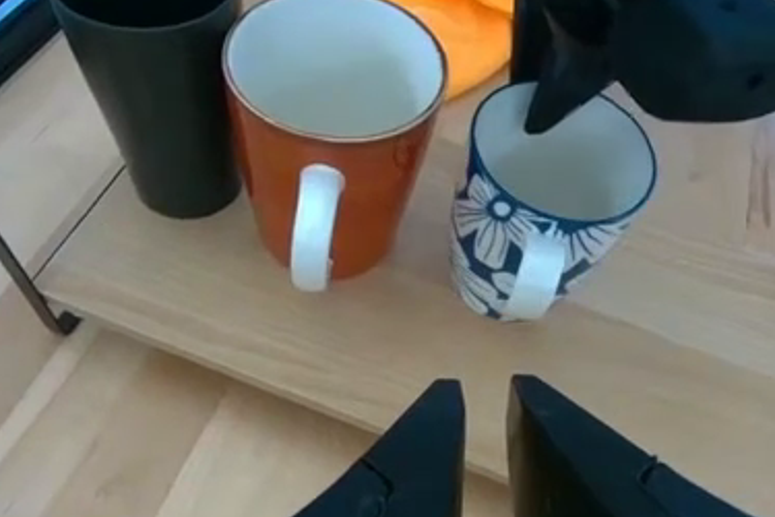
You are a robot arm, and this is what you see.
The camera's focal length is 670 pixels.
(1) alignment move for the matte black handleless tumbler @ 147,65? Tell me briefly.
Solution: You'd go 121 mm left and 52 mm up.
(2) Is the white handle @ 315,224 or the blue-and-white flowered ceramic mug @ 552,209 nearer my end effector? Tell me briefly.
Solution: The nearer one: the white handle.
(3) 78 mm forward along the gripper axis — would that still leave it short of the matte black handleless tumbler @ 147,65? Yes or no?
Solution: Yes
